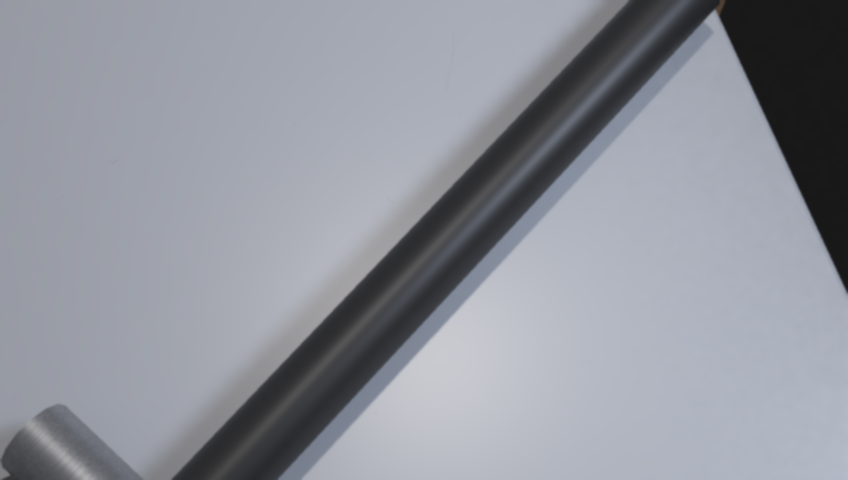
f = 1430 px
How far does pixel (600,26) lie from the point of view of this shot? Use a full sentence. Pixel (600,26) appears at a camera distance of 0.524 m.
How far does pixel (49,101) lie from the point of view of this shot? Use a full sentence. Pixel (49,101) appears at a camera distance of 0.512 m.
How far does pixel (387,304) lie from the point of view of this shot? Use a full sentence. Pixel (387,304) appears at a camera distance of 0.458 m.
How far does pixel (202,270) lie from the point of view of this shot? Use a full sentence. Pixel (202,270) appears at a camera distance of 0.491 m.
How far does pixel (342,406) lie from the point of view of this shot? Use a full sentence. Pixel (342,406) appears at a camera distance of 0.457 m.
How far does pixel (227,36) lie from the point of view of this shot? Use a full sentence. Pixel (227,36) appears at a camera distance of 0.521 m.
Report the depth value at pixel (281,448). Use a full sentence. In camera coordinates, pixel (281,448) has a depth of 0.445 m.
